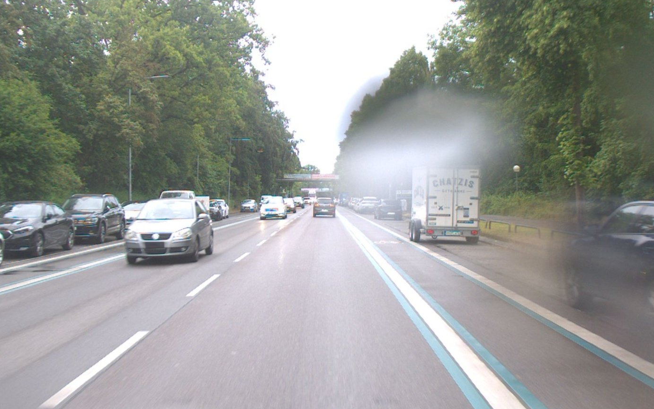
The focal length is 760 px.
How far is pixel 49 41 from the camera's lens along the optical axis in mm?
37323

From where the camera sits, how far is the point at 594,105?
32.0 metres

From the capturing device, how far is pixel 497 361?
716cm

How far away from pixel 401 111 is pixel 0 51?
3213cm

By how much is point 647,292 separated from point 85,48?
37367mm

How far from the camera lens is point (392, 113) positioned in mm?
56019

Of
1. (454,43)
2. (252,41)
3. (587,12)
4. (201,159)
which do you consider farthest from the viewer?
(201,159)

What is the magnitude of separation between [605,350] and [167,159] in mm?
47769

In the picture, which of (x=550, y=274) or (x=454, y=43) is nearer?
(x=550, y=274)

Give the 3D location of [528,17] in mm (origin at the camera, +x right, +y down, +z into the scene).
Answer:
(5388, -4750, 20280)

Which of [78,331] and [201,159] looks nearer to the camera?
[78,331]

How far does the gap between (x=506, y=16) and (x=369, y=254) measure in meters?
7.47

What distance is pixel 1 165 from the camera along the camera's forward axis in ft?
90.1

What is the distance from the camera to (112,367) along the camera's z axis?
260 inches

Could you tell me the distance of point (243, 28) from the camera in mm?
52749

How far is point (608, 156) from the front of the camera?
30372mm

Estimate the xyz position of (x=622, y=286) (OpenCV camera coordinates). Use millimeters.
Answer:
(3625, 953, 9369)

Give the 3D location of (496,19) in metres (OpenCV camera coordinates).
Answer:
(4.73, -4.93, 21.27)

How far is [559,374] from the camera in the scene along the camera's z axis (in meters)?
6.64

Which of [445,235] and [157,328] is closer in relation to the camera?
[157,328]

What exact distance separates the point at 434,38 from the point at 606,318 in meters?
36.6

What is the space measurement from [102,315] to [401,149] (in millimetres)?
49576

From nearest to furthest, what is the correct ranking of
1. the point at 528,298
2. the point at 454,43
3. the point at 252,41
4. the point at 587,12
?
the point at 528,298 → the point at 587,12 → the point at 454,43 → the point at 252,41
